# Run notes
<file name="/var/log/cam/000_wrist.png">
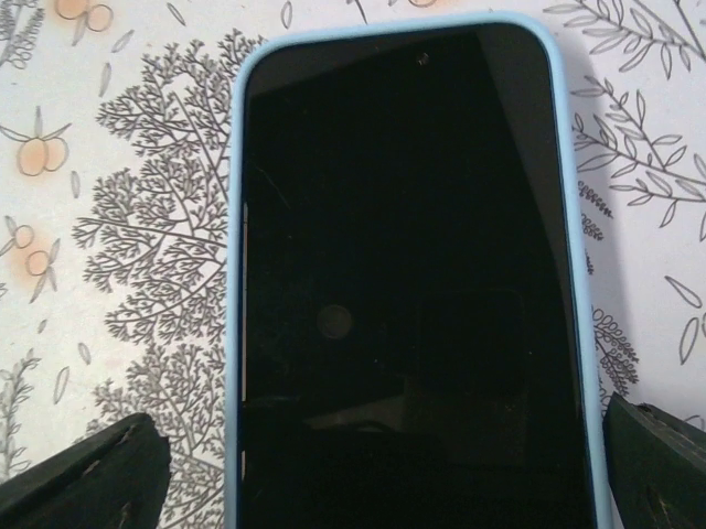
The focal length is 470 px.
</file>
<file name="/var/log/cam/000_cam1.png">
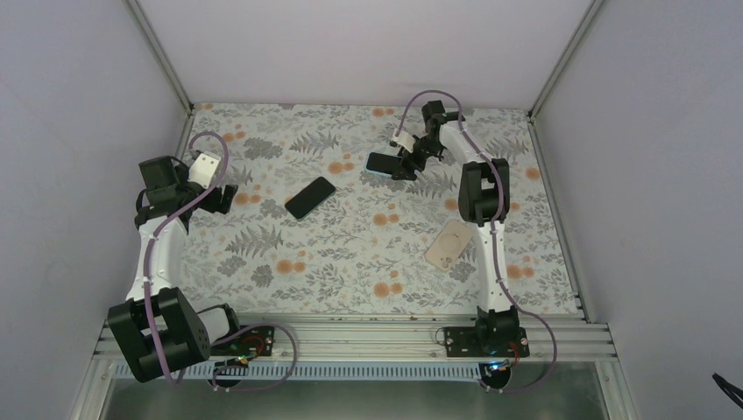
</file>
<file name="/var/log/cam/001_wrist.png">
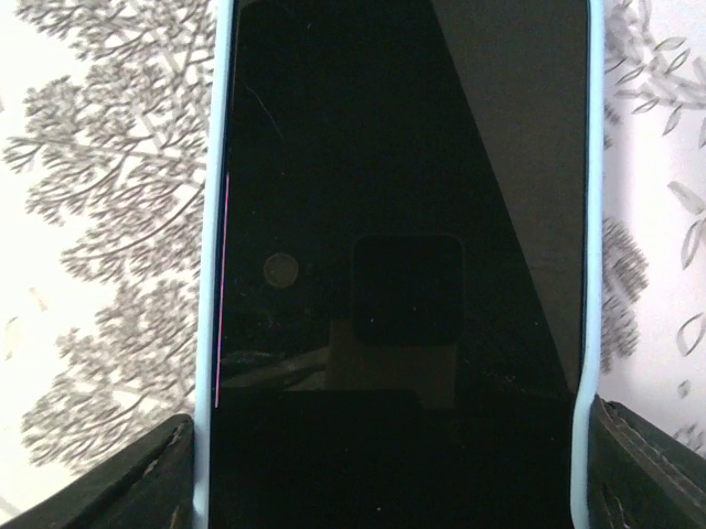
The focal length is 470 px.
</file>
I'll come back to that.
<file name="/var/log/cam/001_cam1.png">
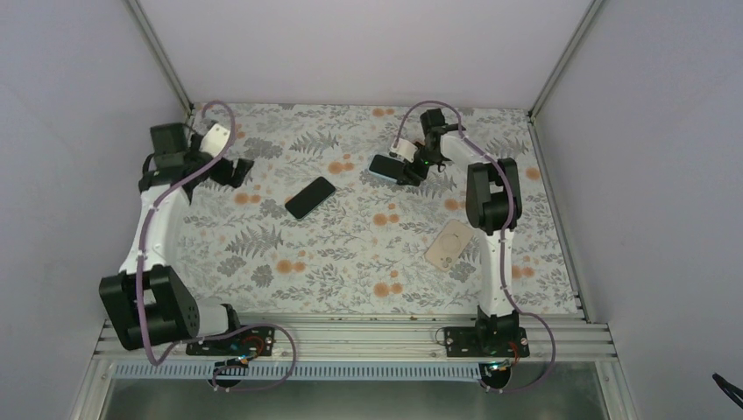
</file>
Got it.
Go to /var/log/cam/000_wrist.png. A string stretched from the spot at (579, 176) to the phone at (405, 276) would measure 47 mm.
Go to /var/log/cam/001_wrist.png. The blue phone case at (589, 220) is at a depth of 95 mm.
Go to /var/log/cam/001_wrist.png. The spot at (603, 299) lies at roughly 99 mm from the camera.
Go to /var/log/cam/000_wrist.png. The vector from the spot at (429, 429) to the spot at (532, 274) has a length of 39 mm.
